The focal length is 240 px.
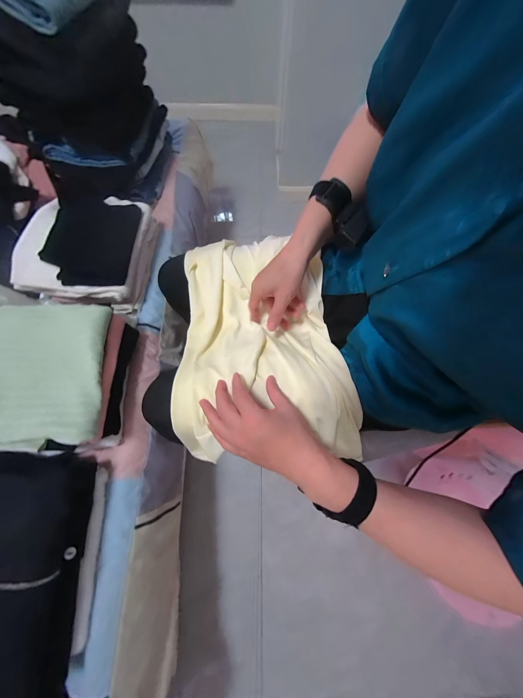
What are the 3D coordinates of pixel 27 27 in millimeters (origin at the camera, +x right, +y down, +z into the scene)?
(-405, -556, 408)

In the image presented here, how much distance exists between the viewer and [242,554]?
0.728 metres

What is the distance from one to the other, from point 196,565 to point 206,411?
0.756m

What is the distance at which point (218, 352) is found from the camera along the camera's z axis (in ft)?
1.238

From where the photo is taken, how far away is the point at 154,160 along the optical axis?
2.173 ft

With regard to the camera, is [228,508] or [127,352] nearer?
[127,352]

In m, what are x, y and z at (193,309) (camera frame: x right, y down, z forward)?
(-0.121, -0.071, 0.421)

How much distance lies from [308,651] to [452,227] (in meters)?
1.121

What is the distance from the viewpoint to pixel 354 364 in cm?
34.7

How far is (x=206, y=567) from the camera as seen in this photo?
0.801 m

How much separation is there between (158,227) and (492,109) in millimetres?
684

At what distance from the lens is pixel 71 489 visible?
390 mm

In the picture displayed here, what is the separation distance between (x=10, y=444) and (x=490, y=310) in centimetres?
62.3

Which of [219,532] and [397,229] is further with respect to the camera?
[219,532]

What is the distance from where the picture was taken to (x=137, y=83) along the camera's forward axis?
0.599 metres

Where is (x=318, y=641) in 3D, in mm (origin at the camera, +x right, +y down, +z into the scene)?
(172, 886, 714)

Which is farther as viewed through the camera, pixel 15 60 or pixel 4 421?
pixel 15 60

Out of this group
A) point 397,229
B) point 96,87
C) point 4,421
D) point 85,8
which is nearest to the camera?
point 397,229

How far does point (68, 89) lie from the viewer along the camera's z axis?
49.8 cm

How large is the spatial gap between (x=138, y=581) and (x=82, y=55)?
40.38 inches

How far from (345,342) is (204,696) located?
3.325 ft

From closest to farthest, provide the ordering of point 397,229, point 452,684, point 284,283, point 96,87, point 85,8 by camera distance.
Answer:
point 397,229, point 284,283, point 85,8, point 96,87, point 452,684

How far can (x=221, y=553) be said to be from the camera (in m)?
0.727
